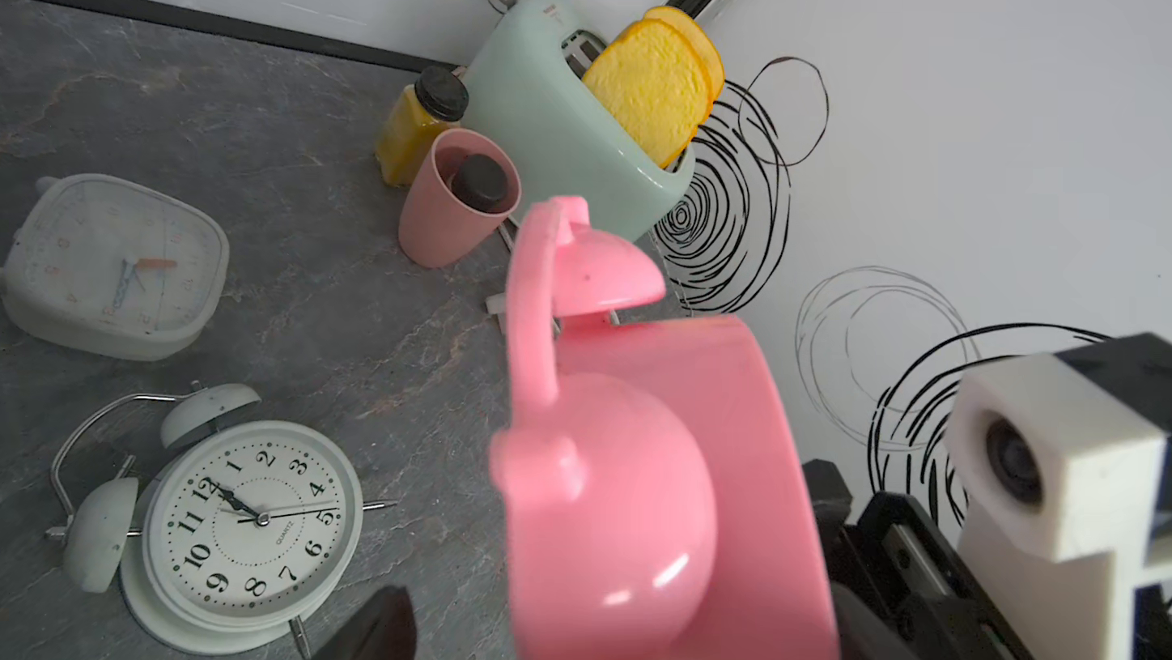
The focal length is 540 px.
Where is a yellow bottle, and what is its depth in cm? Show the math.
Location: (431, 106)
Edge pixels: (381, 169), (454, 75)
Span in the image = √((454 − 381)² + (169 − 75)²) = 119 px
Physical span ≈ 10.6 cm
Distance from the camera = focal length × physical span / span in the image = 540 × 10.6 / 119 = 48.1 cm
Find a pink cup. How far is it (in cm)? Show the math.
Location: (442, 227)
Edge pixels: (413, 181), (498, 224)
Span in the image = √((498 − 413)² + (224 − 181)²) = 95 px
Physical span ≈ 7.4 cm
Distance from the camera = focal length × physical span / span in the image = 540 × 7.4 / 95 = 42.1 cm
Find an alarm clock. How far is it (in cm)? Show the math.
Location: (108, 282)
Edge pixels: (77, 348), (138, 185)
Span in the image = √((138 − 77)² + (348 − 185)²) = 174 px
Physical span ≈ 9.5 cm
Distance from the camera = focal length × physical span / span in the image = 540 × 9.5 / 174 = 29.5 cm
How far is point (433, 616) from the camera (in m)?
0.376
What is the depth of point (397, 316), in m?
0.453
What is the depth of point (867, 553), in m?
0.181
